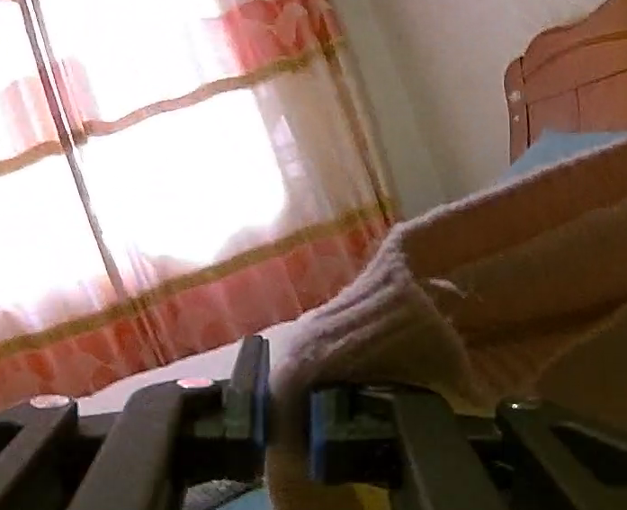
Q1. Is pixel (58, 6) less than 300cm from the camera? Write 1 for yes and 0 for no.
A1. 1

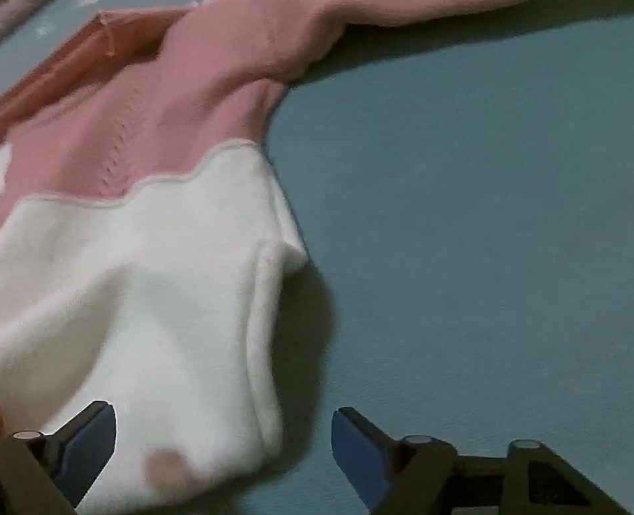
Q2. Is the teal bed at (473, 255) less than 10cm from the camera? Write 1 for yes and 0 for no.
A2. 0

